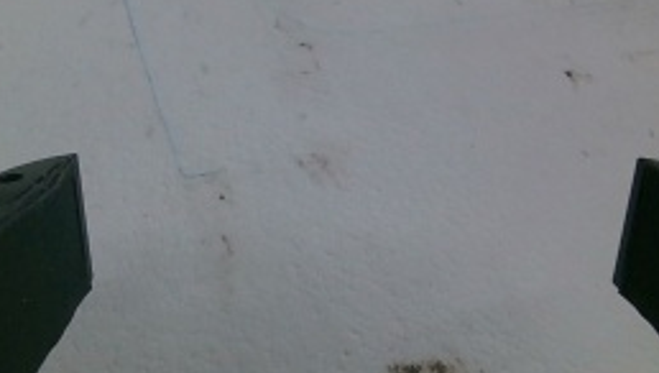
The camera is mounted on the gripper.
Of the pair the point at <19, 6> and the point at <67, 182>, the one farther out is the point at <19, 6>.
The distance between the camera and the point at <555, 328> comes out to 168 mm.
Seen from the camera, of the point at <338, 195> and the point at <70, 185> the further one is the point at <338, 195>.
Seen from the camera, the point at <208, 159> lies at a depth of 171 mm.
